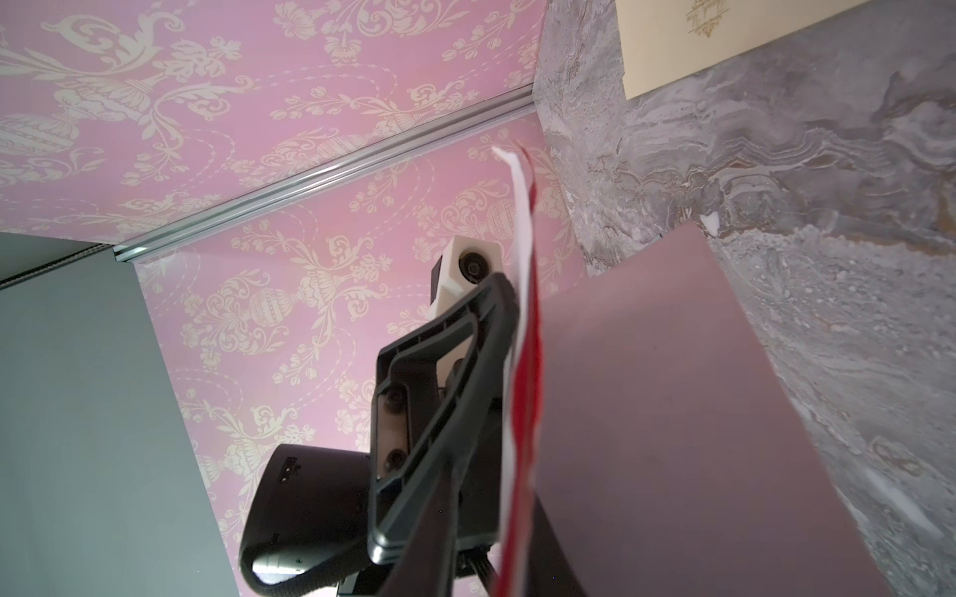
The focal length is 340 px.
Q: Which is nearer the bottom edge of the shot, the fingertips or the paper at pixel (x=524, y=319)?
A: The fingertips.
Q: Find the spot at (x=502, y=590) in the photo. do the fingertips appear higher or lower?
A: Higher.
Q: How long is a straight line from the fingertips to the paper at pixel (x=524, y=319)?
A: 0.046 m.
